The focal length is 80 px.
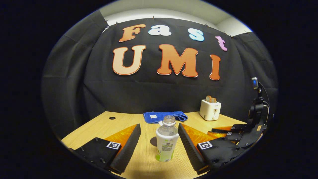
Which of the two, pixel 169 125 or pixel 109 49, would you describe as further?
pixel 109 49

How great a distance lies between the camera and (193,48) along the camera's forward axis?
0.574m

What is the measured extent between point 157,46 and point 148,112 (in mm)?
616

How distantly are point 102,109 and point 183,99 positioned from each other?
0.736 meters

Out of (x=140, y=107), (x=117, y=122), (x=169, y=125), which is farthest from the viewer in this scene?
(x=140, y=107)

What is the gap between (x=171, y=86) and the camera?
0.607 metres

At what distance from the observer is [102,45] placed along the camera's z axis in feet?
1.698

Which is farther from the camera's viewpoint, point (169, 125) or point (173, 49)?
point (173, 49)

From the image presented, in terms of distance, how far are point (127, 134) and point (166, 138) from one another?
0.106 meters

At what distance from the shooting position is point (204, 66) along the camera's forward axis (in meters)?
0.588

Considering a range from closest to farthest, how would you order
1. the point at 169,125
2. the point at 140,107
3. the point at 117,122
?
the point at 169,125 < the point at 117,122 < the point at 140,107

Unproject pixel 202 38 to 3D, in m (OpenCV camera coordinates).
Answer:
(0.465, -0.621, 0.567)

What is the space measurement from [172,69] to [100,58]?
0.659 metres

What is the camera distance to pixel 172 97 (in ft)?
2.034

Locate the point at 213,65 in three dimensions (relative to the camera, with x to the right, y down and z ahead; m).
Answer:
(0.502, -0.261, 0.561)

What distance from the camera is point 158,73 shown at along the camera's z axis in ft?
1.886

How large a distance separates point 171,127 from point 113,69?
62.9 cm

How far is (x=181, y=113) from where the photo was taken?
542 mm

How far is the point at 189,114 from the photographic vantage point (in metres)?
0.607

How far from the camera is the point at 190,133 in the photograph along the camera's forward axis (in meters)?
0.097

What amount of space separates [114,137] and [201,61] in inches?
30.45

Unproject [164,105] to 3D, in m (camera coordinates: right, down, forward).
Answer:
(0.043, 0.132, 0.625)

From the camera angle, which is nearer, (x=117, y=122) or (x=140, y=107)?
(x=117, y=122)
